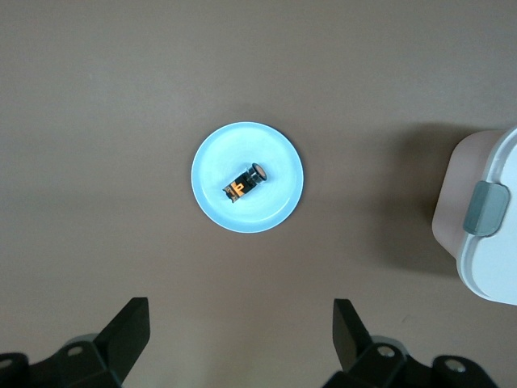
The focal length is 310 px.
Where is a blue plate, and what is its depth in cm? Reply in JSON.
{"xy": [239, 145], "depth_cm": 51.7}
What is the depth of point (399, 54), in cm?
47.7
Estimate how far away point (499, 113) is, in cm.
48.8
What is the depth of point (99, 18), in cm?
48.9
